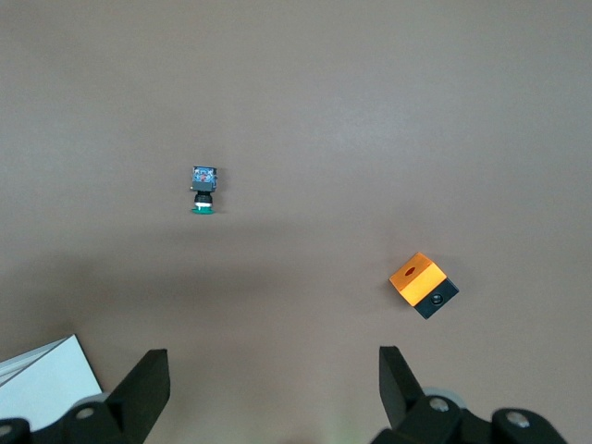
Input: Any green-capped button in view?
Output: Yes.
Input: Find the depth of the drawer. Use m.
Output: No drawer in this image.
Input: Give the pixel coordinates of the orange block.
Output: (424,283)
